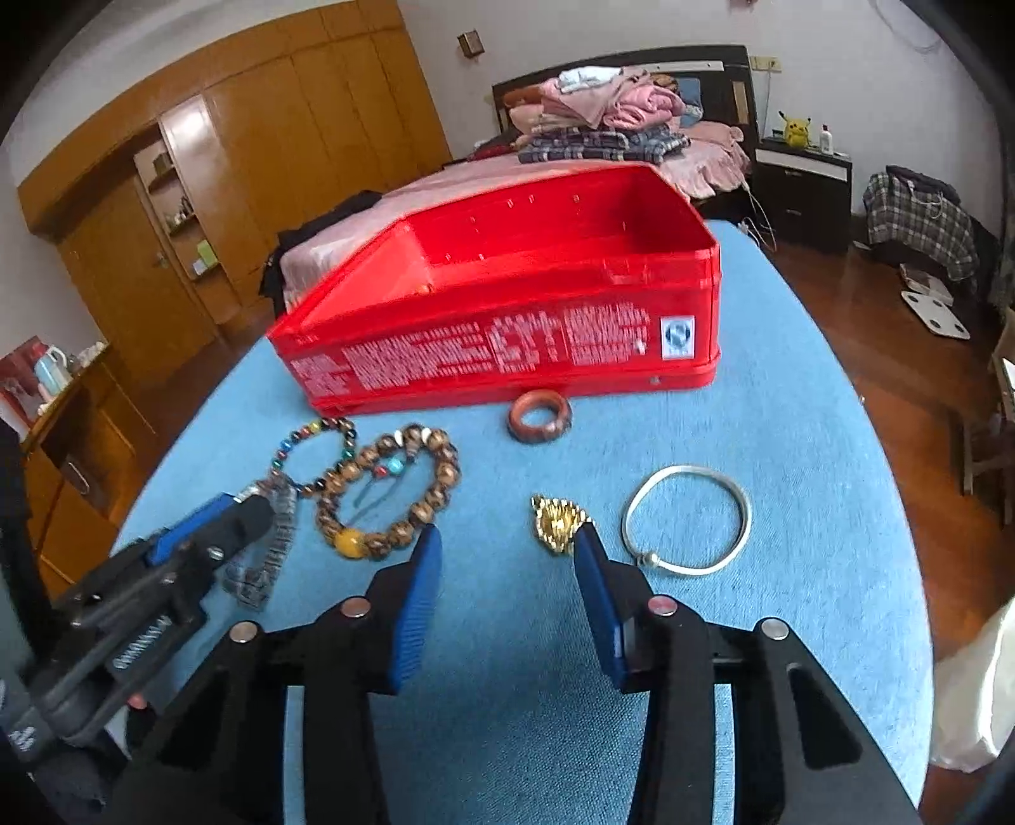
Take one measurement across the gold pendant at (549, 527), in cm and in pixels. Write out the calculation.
Actual span: about 1.9 cm
Edge pixels: (541, 543), (565, 499)
Span in pixels = sqrt((565 - 541)^2 + (543 - 499)^2) = 50 px
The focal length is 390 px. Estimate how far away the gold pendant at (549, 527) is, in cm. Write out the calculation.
Depth = focal length * actual span / span in pixels = 390 * 1.9 / 50 = 14.8 cm
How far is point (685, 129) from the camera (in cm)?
131.5
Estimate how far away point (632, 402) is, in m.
0.174
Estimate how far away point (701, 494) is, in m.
0.132
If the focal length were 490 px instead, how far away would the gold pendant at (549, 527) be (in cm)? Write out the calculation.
Depth = focal length * actual span / span in pixels = 490 * 1.9 / 50 = 18.6 cm
